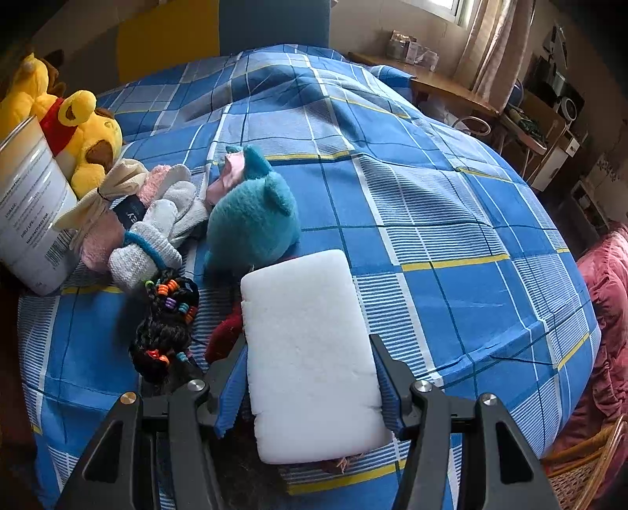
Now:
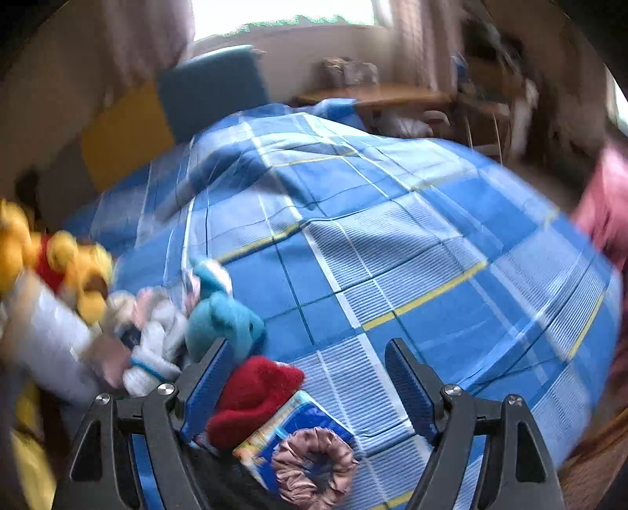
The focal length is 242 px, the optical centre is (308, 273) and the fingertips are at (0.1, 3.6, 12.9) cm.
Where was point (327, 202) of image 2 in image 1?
[377, 146]
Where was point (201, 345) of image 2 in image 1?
[239, 224]
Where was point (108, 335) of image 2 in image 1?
[102, 206]
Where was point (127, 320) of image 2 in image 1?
[132, 193]
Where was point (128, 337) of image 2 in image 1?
[128, 214]
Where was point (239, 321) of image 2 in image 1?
[293, 211]
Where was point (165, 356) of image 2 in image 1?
[171, 241]
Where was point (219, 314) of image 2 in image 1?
[279, 192]
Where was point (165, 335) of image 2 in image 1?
[177, 217]
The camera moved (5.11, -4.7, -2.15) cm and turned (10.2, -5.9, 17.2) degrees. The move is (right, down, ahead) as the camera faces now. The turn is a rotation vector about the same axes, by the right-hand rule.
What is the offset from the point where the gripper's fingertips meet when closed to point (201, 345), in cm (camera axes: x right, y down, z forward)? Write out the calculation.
Match in image 1: (239, 224)
Lens distortion: too large to triangulate
Estimated depth ≈ 16.7 cm
Right of the camera ≈ -8.3 cm
Down from the camera ≈ 5.6 cm
Offset = (right, down, depth) − fingertips = (-8.3, 5.6, 16.7) − (0.1, 3.6, 12.9) = (-8.4, 2.0, 3.8) cm
Between the fingers? no
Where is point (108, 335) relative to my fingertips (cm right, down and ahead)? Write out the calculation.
Match in image 1: (102, 206)
Lens distortion: too large to triangulate
Estimated depth ≈ 19.0 cm
Right of the camera ≈ -22.0 cm
Down from the camera ≈ 6.8 cm
Offset = (right, down, depth) − fingertips = (-22.0, 6.8, 19.0) − (0.1, 3.6, 12.9) = (-22.1, 3.2, 6.1) cm
Between the fingers? no
